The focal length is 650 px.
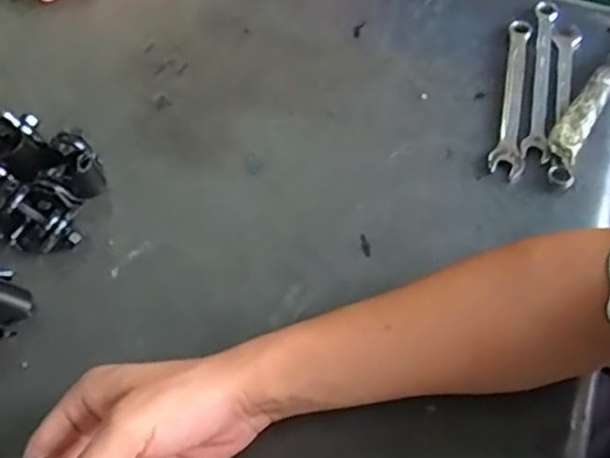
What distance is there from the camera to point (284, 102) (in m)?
0.550

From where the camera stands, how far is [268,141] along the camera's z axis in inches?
20.93

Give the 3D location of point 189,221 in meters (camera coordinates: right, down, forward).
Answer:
(-0.087, -0.006, 0.508)

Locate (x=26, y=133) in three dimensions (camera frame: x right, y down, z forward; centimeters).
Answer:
(-21.6, -7.5, 53.3)

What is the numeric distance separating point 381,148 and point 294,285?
134 mm

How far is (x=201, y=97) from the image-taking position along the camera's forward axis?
0.561m

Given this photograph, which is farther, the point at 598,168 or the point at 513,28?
the point at 513,28

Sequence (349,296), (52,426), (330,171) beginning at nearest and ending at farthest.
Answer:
1. (52,426)
2. (349,296)
3. (330,171)

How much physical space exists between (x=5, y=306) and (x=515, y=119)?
0.403m

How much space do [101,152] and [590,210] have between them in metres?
0.384

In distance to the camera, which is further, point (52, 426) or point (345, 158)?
point (345, 158)

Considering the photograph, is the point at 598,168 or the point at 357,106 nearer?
the point at 598,168

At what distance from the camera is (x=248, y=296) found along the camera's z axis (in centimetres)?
47.5

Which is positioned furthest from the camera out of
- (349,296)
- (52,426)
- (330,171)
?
(330,171)

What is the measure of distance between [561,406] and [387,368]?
0.126 meters

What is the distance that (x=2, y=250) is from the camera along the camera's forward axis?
507 mm

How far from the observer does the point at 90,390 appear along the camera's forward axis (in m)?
0.387

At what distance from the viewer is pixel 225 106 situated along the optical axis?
0.556 m

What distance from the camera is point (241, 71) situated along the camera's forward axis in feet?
1.861

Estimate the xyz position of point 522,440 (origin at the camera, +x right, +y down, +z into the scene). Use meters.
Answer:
(0.138, 0.134, 0.404)

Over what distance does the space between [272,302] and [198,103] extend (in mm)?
193

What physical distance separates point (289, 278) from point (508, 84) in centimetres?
24.3

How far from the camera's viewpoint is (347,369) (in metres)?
0.385
